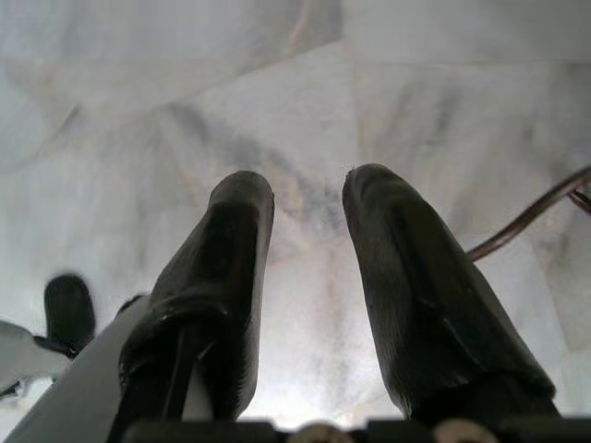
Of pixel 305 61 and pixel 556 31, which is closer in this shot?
pixel 305 61

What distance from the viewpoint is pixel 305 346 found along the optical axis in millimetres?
646

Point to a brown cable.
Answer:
[525, 216]

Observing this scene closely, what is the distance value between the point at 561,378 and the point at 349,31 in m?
0.766

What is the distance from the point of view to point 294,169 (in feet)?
2.110

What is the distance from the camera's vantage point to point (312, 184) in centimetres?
64.6

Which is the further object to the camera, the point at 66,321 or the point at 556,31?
the point at 556,31

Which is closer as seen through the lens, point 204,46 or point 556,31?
point 204,46

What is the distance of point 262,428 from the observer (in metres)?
0.052

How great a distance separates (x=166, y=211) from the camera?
622mm

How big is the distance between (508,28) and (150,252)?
0.927m

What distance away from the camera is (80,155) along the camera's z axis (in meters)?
0.607

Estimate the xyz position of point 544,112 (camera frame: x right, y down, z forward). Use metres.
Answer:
(0.586, -0.247, 0.859)

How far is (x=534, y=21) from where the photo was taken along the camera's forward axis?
34.43 inches

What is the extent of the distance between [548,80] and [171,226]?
0.911m

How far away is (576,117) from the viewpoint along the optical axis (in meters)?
0.869

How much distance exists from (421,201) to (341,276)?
0.585 m

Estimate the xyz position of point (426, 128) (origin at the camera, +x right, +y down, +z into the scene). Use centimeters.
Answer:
(25.5, -17.0, 70.7)
